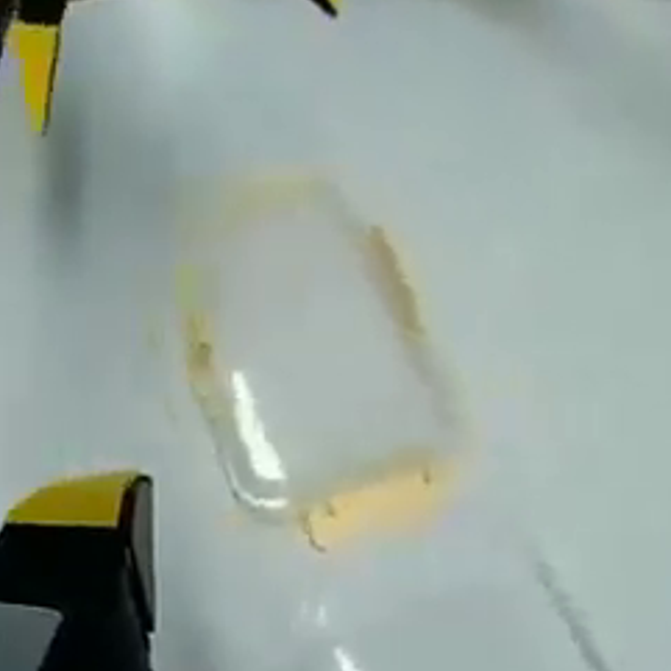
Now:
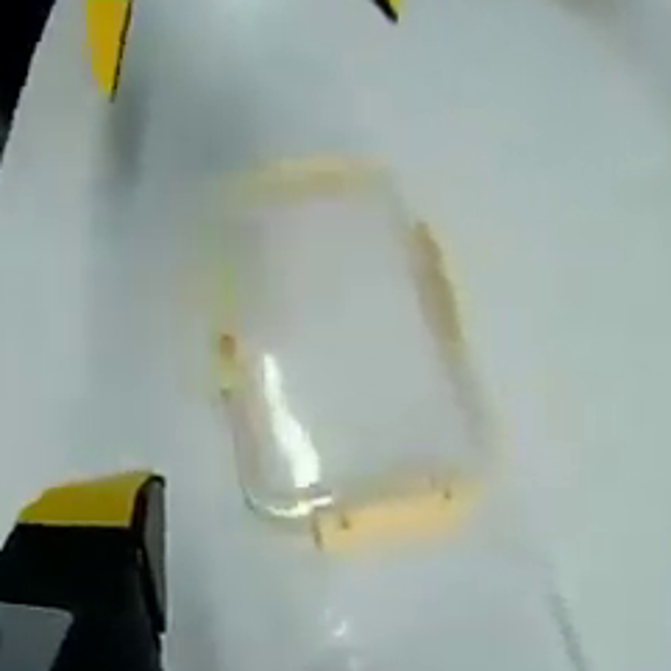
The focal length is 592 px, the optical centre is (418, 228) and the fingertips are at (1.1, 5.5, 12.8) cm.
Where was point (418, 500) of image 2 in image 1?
[399, 485]
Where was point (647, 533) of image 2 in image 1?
[630, 506]
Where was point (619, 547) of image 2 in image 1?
[604, 520]
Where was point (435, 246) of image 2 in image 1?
[391, 250]
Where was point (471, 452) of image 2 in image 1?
[445, 439]
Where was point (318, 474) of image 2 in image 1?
[292, 470]
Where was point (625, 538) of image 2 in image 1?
[608, 512]
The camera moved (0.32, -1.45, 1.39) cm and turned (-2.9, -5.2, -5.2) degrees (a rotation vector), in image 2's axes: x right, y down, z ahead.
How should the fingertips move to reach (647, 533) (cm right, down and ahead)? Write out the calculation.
In image 1: (630, 506)
Lens distortion: too large to triangulate
Estimated depth ≈ 22.7 cm
Right of the camera ≈ 10.3 cm
Down from the camera ≈ 13.7 cm
Offset = (right, down, depth) − fingertips = (10.3, 13.7, 22.7) − (1.1, 5.5, 12.8) = (9.2, 8.2, 9.9) cm
Is that point where the fingertips would close? no
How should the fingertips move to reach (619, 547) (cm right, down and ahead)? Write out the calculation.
In image 1: (604, 520)
Lens distortion: too large to triangulate
Estimated depth ≈ 22.2 cm
Right of the camera ≈ 8.8 cm
Down from the camera ≈ 14.0 cm
Offset = (right, down, depth) − fingertips = (8.8, 14.0, 22.2) − (1.1, 5.5, 12.8) = (7.7, 8.5, 9.4) cm
Is that point where the fingertips would close? no
